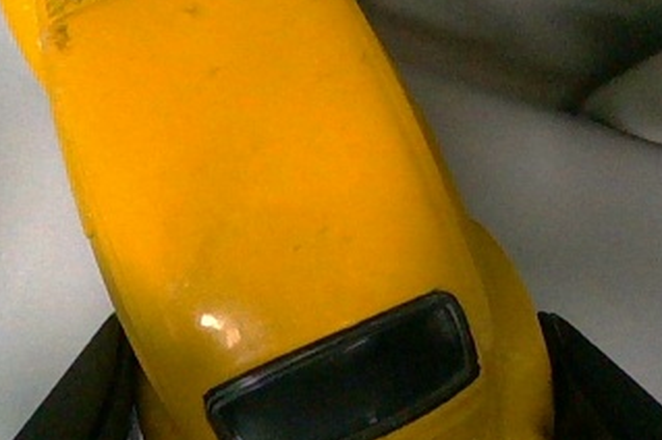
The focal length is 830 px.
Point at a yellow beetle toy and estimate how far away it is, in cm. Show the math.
Position in the image: (250, 223)
Opposite edges: (102, 272), (442, 158)
Apparent span = √((442 - 102)² + (272 - 158)²) = 359 px
True span ≈ 3.3 cm
Distance from the camera = focal length · true span / apparent span = 830 · 3.3 / 359 = 7.6 cm
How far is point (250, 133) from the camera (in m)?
0.077
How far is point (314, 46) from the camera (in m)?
0.078
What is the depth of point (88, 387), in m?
0.079
